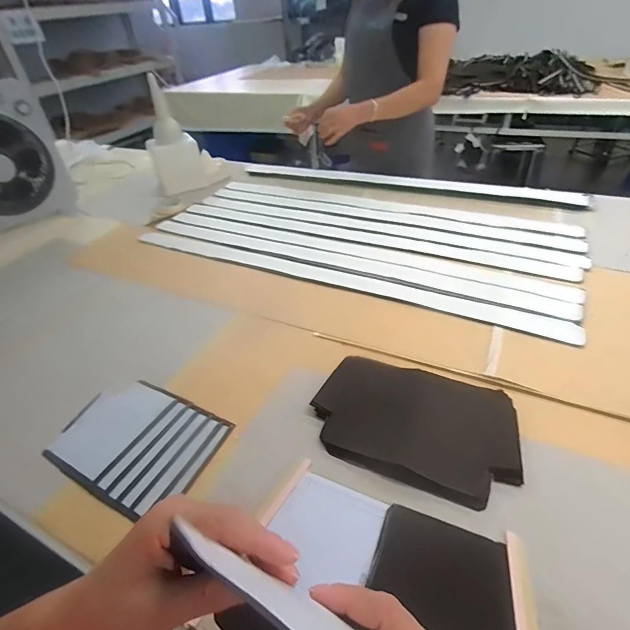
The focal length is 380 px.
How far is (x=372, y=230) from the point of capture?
1017 mm

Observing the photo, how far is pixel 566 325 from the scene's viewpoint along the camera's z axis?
2.274 ft

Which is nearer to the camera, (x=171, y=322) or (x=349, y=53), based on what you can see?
(x=171, y=322)

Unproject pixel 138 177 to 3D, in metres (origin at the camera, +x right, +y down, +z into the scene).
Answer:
(-0.589, -0.458, 1.257)

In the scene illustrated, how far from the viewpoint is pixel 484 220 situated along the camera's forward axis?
100.1 centimetres

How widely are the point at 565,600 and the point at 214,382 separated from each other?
53.3 cm

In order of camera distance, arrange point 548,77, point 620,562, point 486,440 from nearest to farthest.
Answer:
point 620,562, point 486,440, point 548,77

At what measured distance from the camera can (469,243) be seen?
94.0 cm

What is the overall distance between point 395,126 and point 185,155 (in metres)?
0.69

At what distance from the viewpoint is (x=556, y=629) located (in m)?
0.37

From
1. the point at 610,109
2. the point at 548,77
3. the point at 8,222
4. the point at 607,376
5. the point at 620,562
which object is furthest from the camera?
the point at 548,77

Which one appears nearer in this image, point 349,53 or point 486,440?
point 486,440

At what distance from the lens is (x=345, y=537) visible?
445mm

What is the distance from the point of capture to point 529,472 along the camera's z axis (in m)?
0.49

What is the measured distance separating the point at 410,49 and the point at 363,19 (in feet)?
0.55

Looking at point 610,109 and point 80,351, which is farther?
point 610,109

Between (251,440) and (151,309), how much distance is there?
600mm

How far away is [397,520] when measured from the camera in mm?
460

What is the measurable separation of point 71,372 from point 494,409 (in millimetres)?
987

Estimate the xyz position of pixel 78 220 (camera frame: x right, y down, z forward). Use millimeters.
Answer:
(-728, -290, 1163)

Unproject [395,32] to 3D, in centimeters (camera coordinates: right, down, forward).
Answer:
(21.8, -76.2, 101.7)

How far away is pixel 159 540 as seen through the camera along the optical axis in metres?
0.22

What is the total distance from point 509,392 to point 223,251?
0.74m
